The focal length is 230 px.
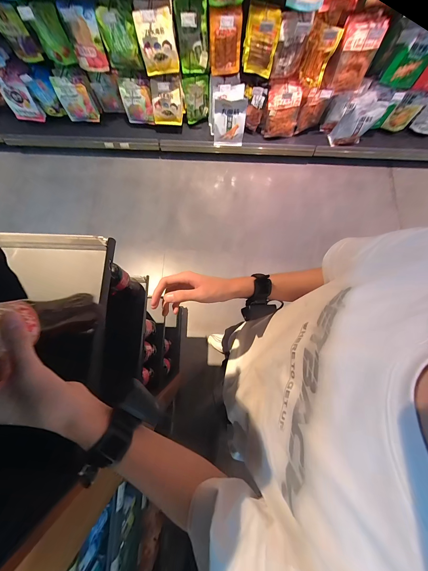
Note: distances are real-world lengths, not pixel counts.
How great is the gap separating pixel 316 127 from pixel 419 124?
0.663 m

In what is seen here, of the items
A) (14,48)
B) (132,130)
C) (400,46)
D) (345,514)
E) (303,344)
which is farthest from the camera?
(132,130)

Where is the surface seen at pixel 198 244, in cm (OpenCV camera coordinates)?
(-12.6, -33.9, 193.2)

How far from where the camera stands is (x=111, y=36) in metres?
1.285

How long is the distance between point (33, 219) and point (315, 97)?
80.47 inches

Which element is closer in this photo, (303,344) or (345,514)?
(345,514)

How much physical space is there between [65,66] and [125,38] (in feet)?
1.457

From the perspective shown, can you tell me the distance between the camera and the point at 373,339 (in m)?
0.218

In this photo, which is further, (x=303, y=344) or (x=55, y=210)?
(x=55, y=210)

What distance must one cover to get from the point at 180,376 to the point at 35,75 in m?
2.129

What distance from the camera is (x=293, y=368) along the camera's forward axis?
29.8 cm

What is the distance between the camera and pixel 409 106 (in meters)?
1.487

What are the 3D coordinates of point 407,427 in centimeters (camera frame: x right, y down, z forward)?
(13.3, 9.7, 16.1)

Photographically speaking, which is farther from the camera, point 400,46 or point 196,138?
point 196,138

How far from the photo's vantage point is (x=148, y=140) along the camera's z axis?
176.1 centimetres

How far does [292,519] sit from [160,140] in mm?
2074

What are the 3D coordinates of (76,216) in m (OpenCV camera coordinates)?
(-0.998, -0.500, 1.699)

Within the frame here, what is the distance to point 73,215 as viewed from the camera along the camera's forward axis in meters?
1.689

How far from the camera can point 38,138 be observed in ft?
5.904

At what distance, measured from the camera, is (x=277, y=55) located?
131.5 centimetres

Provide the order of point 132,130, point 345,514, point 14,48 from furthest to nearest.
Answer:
point 132,130 > point 14,48 > point 345,514

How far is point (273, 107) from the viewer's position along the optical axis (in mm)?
1565

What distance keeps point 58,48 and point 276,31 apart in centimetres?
122.8
